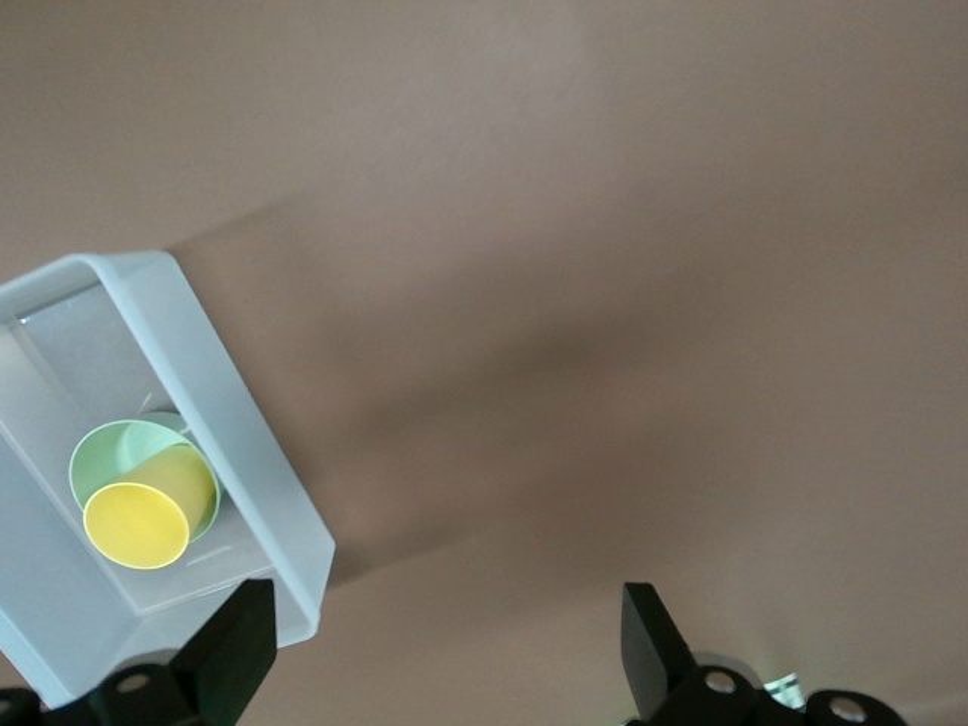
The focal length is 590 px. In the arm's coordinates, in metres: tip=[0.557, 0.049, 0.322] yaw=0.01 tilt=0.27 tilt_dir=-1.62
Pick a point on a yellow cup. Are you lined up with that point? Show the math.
Yellow cup: pixel (142, 518)
Spot straight below the gripper: (481, 303)
Offset right in the picture ≈ -0.258 m
Offset up in the picture ≈ -0.140 m
Picture right, in the arm's axes = (cos(yaw), sin(yaw)) = (cos(0.01), sin(0.01)) = (1.000, 0.010)
Picture up, in the arm's axes = (-sin(yaw), cos(yaw)) = (-0.010, 1.000)
Move = offset right * picture right + offset up * picture up = -0.258 * (1.000, 0.010) + (-0.140) * (-0.010, 1.000) = (-0.257, -0.143) m
Target = tip + move = (0.557, 0.049) + (-0.257, -0.143) = (0.300, -0.094) m
Length of the move = sqrt((-0.257)^2 + (-0.143)^2) = 0.294 m
Lined up (within 0.02 m)? 0.294 >= 0.02, so no
